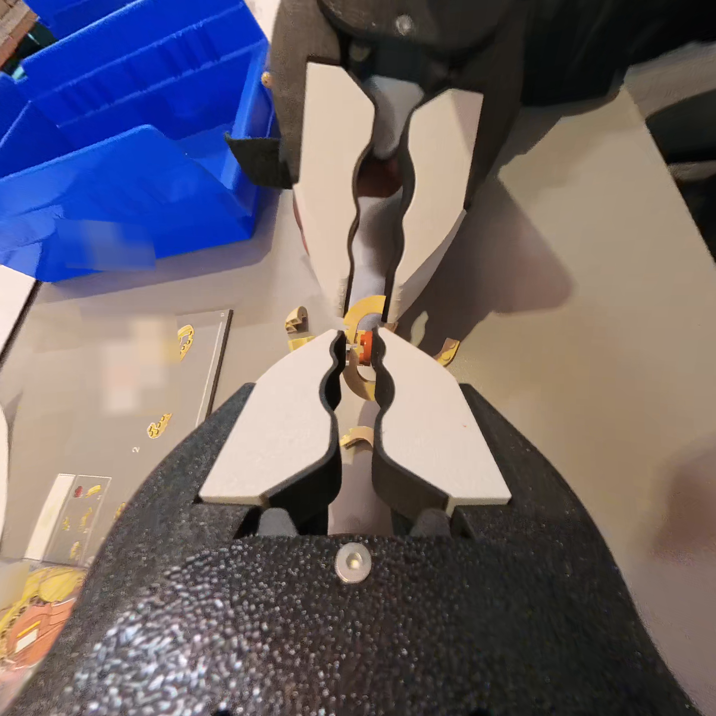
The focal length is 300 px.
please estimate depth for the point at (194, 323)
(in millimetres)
245 mm.

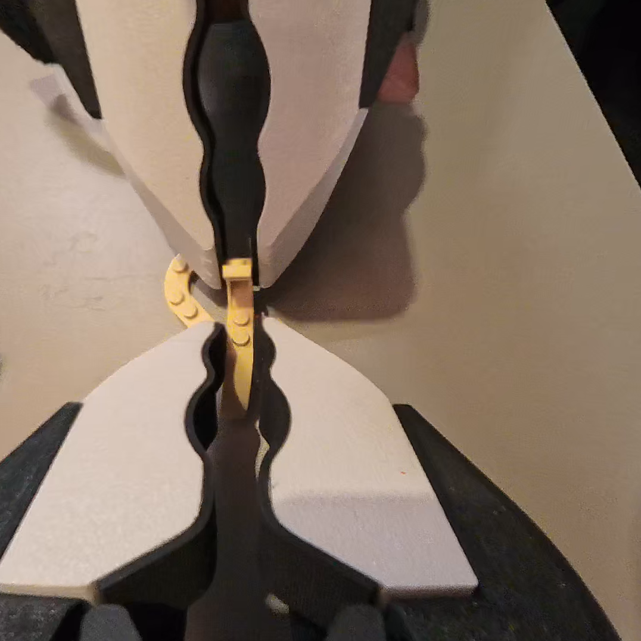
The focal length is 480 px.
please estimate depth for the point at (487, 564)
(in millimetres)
68 mm.

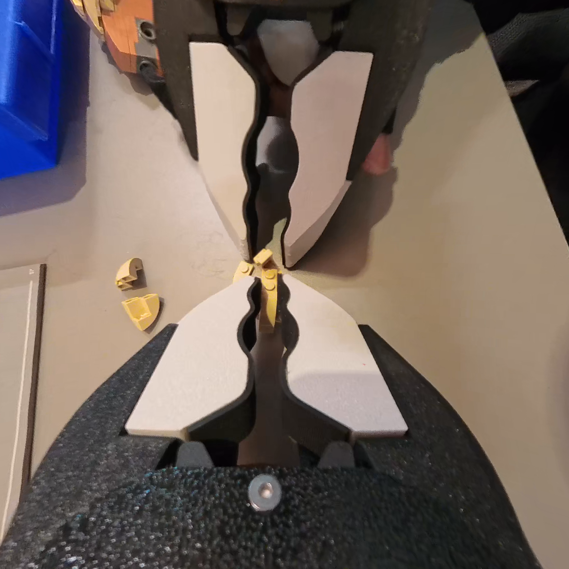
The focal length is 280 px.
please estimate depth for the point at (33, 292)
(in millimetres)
166 mm.

